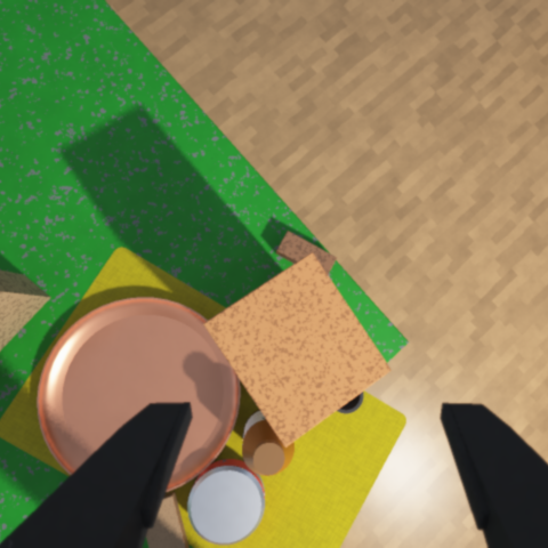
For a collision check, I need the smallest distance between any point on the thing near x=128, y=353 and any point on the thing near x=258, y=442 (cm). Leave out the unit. 1.3
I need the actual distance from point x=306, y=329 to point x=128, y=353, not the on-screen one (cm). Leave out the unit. 30.3
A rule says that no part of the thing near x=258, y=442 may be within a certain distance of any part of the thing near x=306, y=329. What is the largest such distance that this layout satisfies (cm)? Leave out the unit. 1.5
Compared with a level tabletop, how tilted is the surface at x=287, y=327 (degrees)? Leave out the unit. 0
